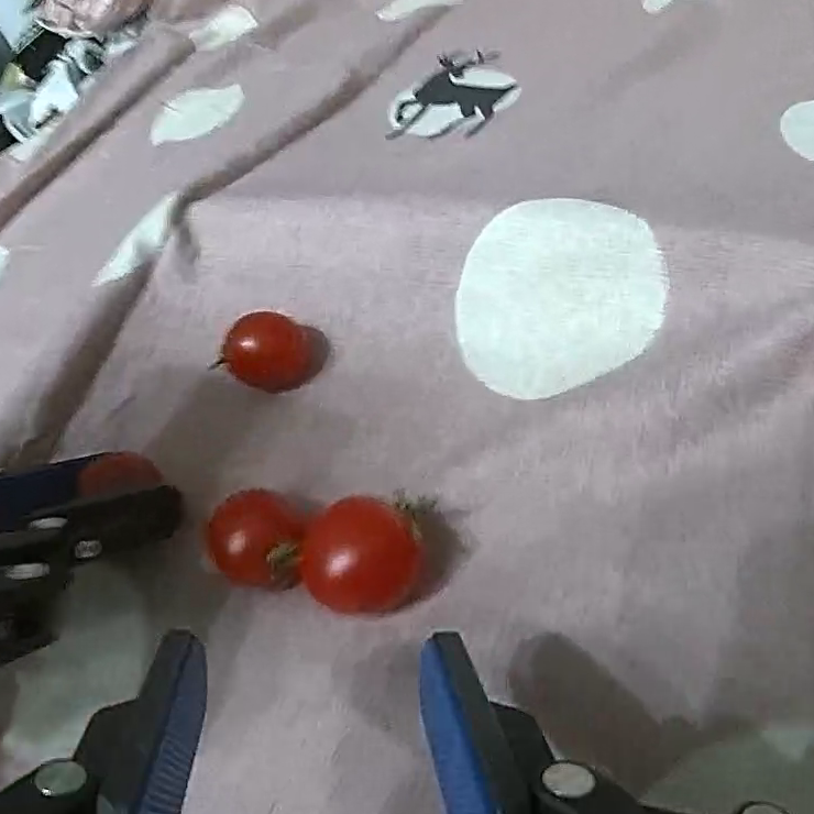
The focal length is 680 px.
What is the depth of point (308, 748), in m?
0.159
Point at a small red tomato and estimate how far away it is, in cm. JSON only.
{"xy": [255, 529], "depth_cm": 17.8}
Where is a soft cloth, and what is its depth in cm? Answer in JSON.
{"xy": [658, 122], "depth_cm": 23.9}
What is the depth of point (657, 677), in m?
0.130
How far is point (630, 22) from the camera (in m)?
0.295
